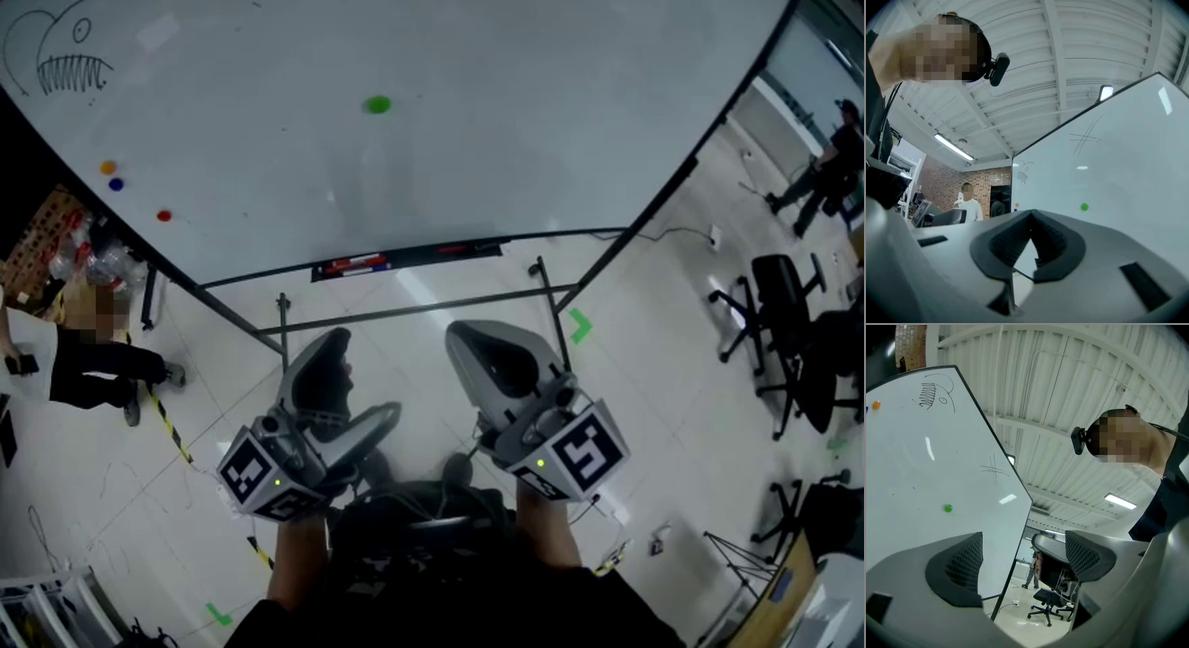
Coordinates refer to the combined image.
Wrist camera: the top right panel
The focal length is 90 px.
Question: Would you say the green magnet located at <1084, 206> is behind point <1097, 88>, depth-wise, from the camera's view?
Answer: No

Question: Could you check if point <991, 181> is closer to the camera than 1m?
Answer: No

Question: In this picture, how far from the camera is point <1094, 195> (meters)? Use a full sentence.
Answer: Along the camera's viewing axis, point <1094, 195> is 0.304m out.

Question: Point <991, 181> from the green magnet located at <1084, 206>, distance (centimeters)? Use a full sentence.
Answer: The segment joining point <991, 181> and the green magnet located at <1084, 206> has a length of 288.1cm.

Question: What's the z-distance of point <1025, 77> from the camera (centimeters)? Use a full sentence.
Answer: Point <1025, 77> sits 116.2cm from the camera.

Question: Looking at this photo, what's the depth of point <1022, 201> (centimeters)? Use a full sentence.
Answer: Point <1022, 201> has a depth from the camera of 59.8cm.

